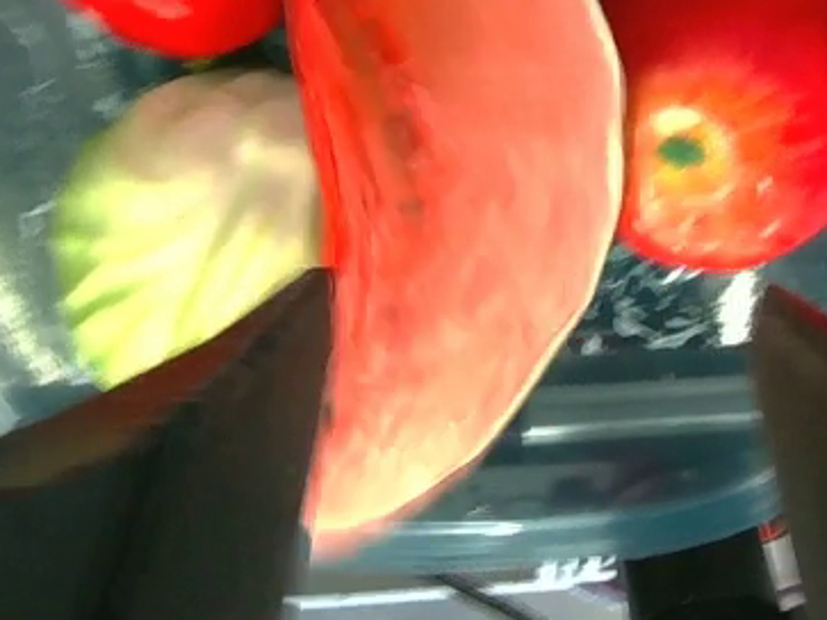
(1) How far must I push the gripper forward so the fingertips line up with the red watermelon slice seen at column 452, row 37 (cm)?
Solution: around 3.1 cm
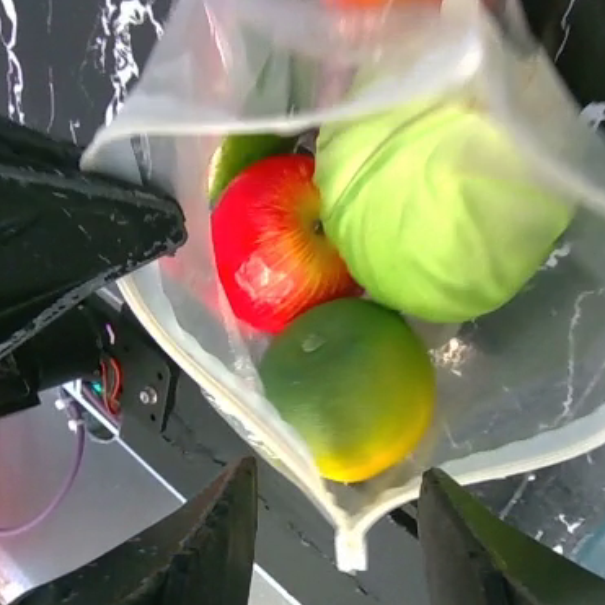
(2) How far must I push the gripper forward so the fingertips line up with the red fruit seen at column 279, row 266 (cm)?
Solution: around 13.0 cm
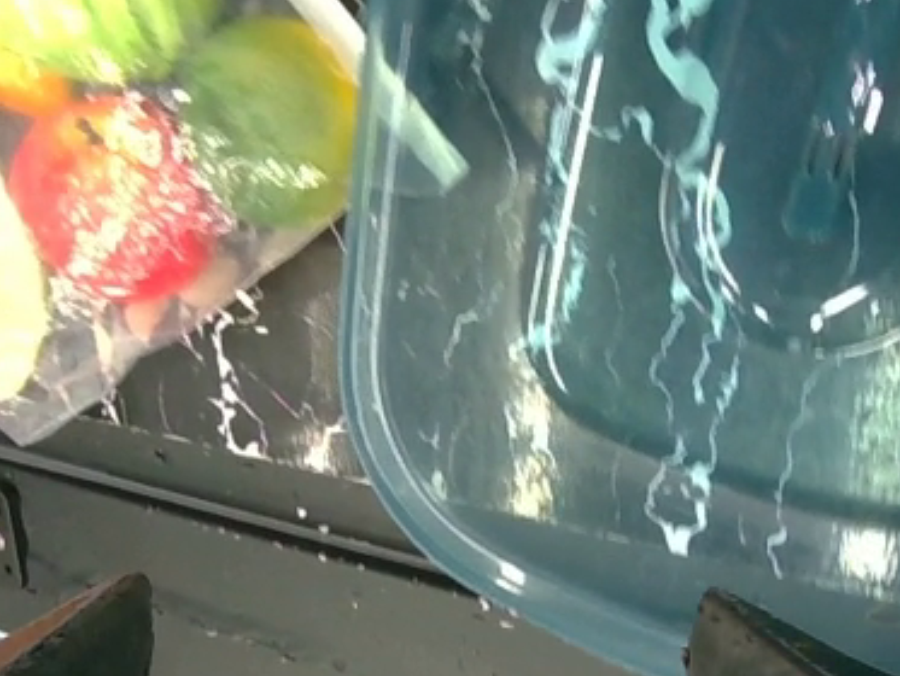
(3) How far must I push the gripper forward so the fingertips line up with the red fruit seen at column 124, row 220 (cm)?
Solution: around 22.2 cm
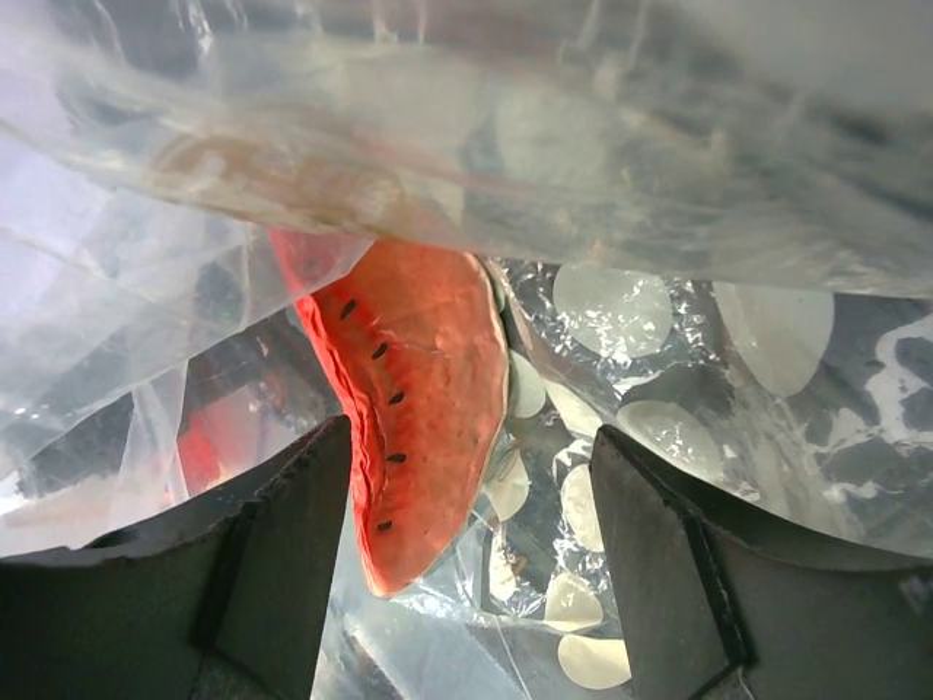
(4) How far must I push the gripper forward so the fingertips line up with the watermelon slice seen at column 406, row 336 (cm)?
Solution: around 5.3 cm
